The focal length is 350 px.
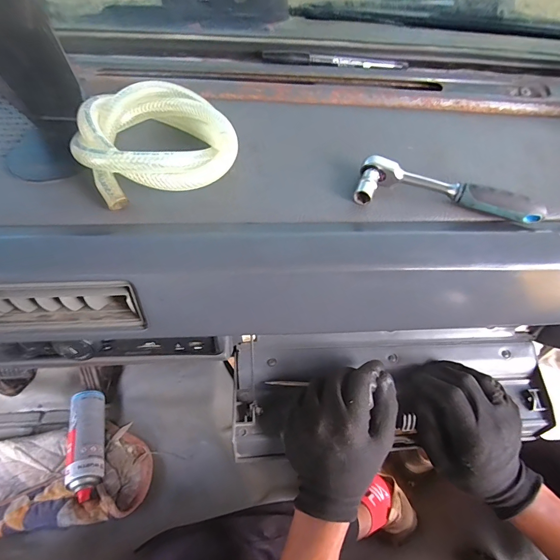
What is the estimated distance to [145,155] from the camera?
23.7cm

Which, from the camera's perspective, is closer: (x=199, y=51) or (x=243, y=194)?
(x=243, y=194)

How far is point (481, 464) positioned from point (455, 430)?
40mm

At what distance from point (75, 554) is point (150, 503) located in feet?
0.436

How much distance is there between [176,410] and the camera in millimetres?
817

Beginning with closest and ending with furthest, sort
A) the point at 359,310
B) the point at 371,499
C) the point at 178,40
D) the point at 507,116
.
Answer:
the point at 359,310
the point at 507,116
the point at 178,40
the point at 371,499

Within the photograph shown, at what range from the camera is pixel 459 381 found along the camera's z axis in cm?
33.4

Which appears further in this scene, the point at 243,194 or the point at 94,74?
the point at 94,74

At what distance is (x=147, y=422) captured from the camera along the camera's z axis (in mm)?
800

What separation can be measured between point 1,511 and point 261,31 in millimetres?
942

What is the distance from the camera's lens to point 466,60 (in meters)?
0.353

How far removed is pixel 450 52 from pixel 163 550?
0.592 metres

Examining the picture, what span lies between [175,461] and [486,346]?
669 millimetres

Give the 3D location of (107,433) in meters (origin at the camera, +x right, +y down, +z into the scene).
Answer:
(-0.375, 0.343, 0.781)

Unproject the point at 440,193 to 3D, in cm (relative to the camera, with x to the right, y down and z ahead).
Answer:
(12.1, -6.4, 25.7)

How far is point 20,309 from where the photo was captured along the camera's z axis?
257 millimetres

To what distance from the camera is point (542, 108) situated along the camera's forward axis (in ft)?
1.041

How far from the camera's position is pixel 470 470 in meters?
0.317

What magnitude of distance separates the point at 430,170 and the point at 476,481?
30.5 centimetres

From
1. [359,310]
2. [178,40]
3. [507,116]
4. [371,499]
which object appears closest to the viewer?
[359,310]

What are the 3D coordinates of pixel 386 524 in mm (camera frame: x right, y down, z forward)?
(194, 444, 581)

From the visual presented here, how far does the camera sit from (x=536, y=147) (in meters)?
0.295
